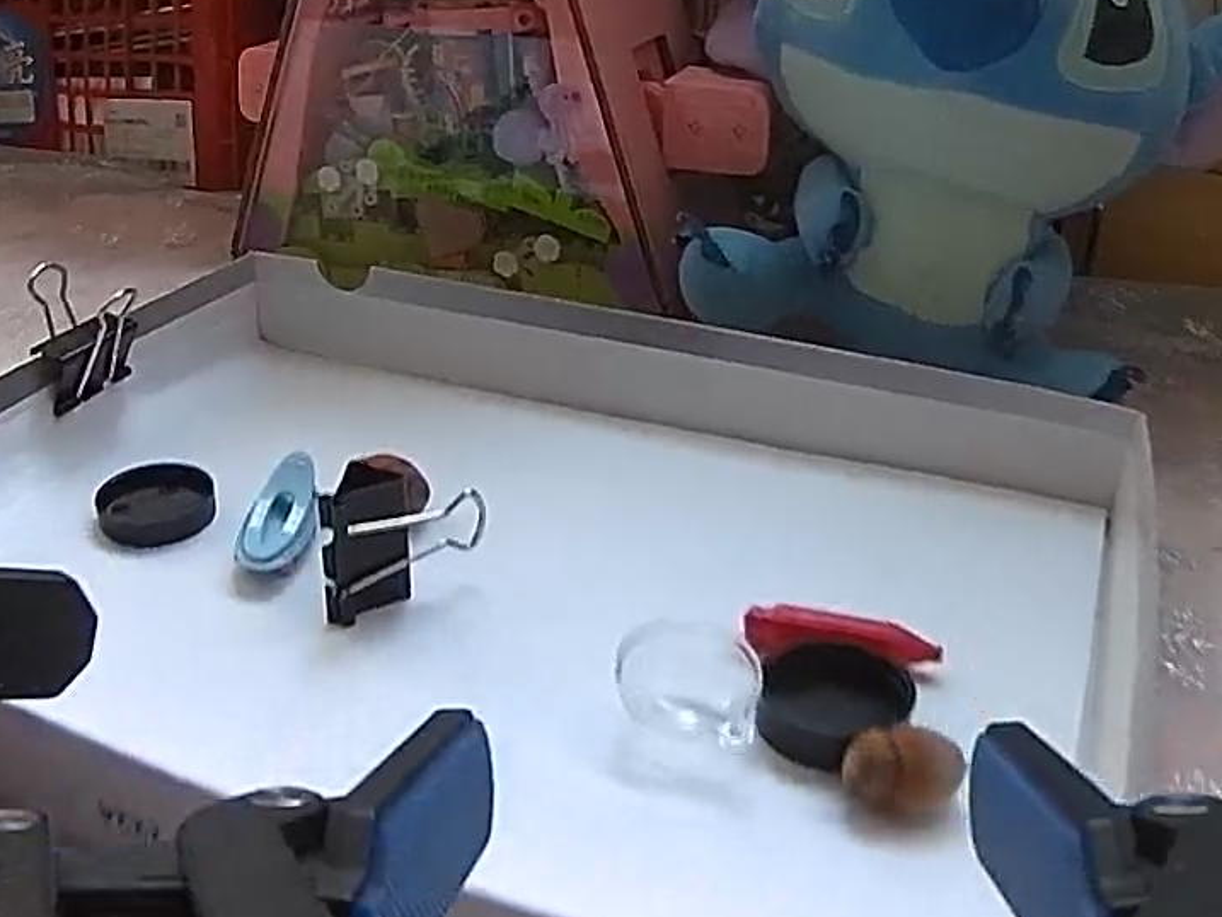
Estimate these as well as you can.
[request] After img = np.fliplr(img), which side of the binder clip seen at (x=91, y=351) is the blue plush toy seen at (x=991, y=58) on, right or left?
(1) left
(2) right
[reply] 1
[request] A person stands opposite the camera, facing it. Is 'reach left from the binder clip' the right advice for getting the blue plush toy?
(1) yes
(2) no
[reply] 1
[request] If y coordinates were measured upward from the bottom edge of the photo, which of the binder clip or the black round cap seen at (x=829, y=689) would have the larger y?
(1) the black round cap
(2) the binder clip
[reply] 2
